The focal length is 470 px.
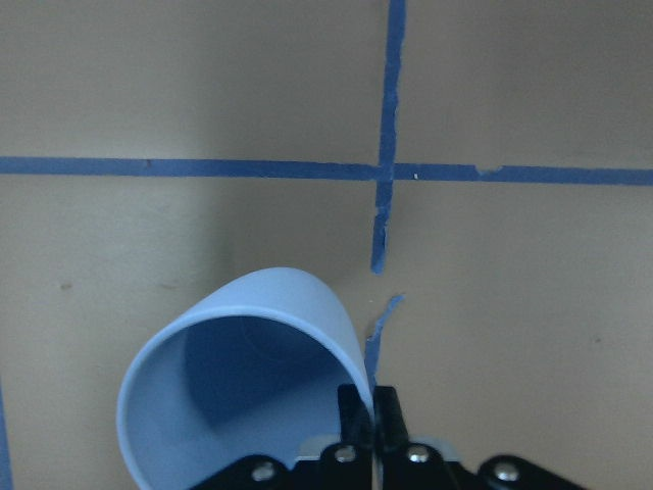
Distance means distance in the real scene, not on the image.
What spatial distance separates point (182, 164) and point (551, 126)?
219 mm

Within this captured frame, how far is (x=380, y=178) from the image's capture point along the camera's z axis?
282 millimetres

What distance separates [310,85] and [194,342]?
15.5cm

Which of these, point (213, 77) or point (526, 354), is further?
point (526, 354)

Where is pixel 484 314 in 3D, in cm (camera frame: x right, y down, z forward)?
(10.0, 4.4, 30.6)

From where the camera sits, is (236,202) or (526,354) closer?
(236,202)

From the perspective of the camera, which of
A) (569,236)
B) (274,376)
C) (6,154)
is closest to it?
(274,376)

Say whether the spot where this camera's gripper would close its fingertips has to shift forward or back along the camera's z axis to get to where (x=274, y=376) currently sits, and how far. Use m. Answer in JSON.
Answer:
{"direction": "forward", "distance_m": 0.086}

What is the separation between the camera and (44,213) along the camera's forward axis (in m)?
0.277

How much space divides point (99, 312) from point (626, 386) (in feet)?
1.155

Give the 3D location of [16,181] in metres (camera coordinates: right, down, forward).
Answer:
(-0.180, -0.038, 0.272)

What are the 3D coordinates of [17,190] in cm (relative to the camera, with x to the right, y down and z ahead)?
(-18.0, -3.3, 27.3)

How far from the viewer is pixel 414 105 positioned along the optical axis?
0.274 m

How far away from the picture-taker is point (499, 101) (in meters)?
0.276

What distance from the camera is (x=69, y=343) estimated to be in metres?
0.296

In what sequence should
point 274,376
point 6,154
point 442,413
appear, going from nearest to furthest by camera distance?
point 274,376 → point 6,154 → point 442,413

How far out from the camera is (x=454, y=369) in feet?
1.029

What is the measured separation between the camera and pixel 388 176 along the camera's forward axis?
282mm

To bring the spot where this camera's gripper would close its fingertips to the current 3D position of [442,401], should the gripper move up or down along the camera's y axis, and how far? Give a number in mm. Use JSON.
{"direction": "down", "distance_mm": 47}

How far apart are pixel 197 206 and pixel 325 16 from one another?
13.0 cm

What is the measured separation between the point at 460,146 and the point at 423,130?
24 millimetres

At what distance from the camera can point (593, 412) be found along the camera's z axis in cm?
32.7

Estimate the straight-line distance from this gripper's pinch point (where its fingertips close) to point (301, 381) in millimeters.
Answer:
88

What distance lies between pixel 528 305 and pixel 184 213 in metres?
0.224

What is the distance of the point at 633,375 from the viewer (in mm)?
322

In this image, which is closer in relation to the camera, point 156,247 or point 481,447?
point 156,247

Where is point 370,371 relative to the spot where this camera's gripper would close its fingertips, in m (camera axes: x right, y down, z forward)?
(0.015, 0.024, 0.151)
